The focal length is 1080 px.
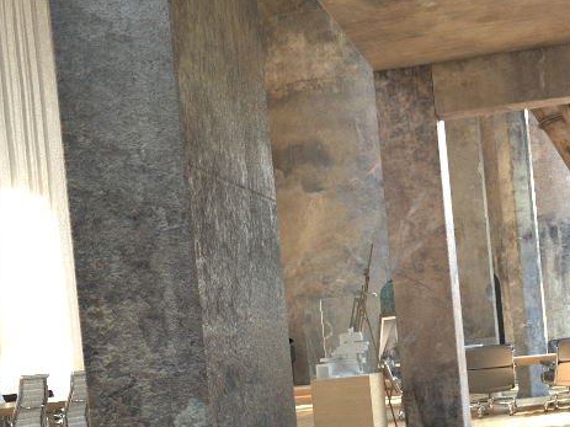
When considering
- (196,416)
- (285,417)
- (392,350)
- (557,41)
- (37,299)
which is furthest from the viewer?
(37,299)

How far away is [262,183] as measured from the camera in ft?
15.3

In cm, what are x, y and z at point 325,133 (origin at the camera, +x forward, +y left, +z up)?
(2568, -96, 182)

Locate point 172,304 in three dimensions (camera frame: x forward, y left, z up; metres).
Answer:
(3.73, 0.38, -0.31)

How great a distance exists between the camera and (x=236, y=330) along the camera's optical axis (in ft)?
13.3

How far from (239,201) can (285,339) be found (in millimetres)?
722

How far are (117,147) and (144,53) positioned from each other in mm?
329

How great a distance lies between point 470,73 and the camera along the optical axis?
11.3 m

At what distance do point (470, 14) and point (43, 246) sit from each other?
12.7 meters

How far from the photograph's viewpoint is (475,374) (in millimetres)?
13030

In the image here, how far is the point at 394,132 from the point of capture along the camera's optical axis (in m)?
11.5

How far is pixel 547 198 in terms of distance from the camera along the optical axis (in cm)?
2411

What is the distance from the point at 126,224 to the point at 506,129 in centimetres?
1405

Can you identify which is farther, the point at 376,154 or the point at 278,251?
the point at 376,154

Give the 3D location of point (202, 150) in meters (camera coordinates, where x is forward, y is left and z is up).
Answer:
(3.96, 0.29, 0.22)

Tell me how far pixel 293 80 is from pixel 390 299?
558cm

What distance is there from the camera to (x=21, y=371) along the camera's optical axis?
19115mm

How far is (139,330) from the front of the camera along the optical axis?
3748mm

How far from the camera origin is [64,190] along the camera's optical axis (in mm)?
21965

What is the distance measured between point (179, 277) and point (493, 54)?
26.7ft

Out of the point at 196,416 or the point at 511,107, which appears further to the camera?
the point at 511,107

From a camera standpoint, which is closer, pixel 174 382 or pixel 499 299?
pixel 174 382

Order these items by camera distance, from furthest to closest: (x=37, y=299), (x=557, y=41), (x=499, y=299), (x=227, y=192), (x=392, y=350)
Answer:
1. (x=499, y=299)
2. (x=37, y=299)
3. (x=392, y=350)
4. (x=557, y=41)
5. (x=227, y=192)
